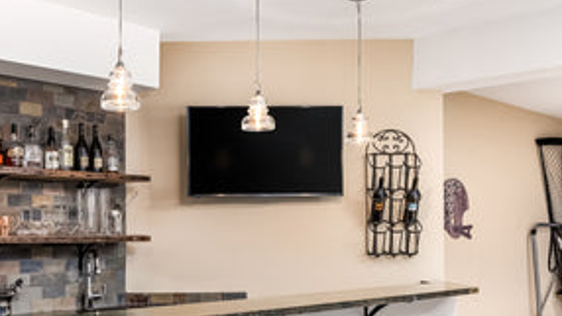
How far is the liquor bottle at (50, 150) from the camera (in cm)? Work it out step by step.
Endpoints: (51, 125), (51, 169)
Actual size ≈ 25.7 cm
Size in pixels = 169 - 125 = 44 px
Focal length ≈ 730 px
Depth = focal length · actual size / size in pixels = 730 · 25.7 / 44 = 426.4 cm
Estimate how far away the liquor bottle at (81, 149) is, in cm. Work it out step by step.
Endpoints: (82, 122), (82, 170)
Actual size ≈ 29.6 cm
Size in pixels = 170 - 122 = 48 px
Depth = focal length · actual size / size in pixels = 730 · 29.6 / 48 = 450.2 cm
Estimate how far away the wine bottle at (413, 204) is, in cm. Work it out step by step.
Endpoints: (416, 175), (409, 225)
Actual size ≈ 33.5 cm
Size in pixels = √((416 - 409)² + (225 - 175)²) = 50 px
Depth = focal length · actual size / size in pixels = 730 · 33.5 / 50 = 489.1 cm
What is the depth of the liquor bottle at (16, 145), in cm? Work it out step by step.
Endpoints: (15, 123), (15, 166)
Actual size ≈ 24.4 cm
Size in pixels = 166 - 123 = 43 px
Depth = focal length · actual size / size in pixels = 730 · 24.4 / 43 = 414.2 cm
